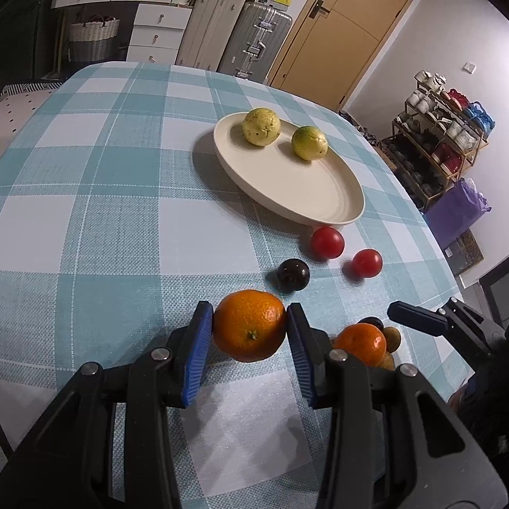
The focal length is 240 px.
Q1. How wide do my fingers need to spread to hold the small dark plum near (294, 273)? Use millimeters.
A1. Roughly 28 mm

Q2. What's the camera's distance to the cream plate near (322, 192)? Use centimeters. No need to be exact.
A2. Roughly 31 cm

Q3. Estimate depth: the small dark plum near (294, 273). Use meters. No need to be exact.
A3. Roughly 0.20 m

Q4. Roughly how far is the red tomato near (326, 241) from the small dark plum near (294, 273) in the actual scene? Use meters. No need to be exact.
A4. Roughly 0.06 m

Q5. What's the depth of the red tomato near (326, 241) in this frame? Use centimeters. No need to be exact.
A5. Roughly 23 cm

